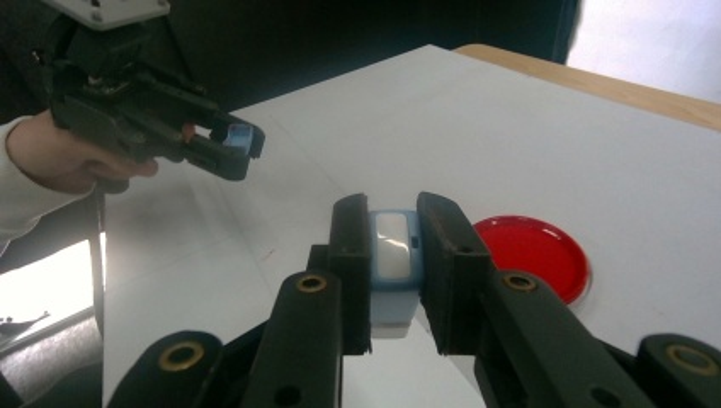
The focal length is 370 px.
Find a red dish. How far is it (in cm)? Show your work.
Pixel: (531, 249)
Edge pixels: (480, 222), (588, 279)
Size in the image = sqrt((588 - 480)**2 + (279 - 222)**2) = 122 px
True size ~ 7.2 cm
Depth = focal length * true size / size in the image = 370 * 7.2 / 122 = 21.8 cm
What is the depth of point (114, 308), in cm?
26.2
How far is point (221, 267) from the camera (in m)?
0.278
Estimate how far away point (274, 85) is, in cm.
123.7
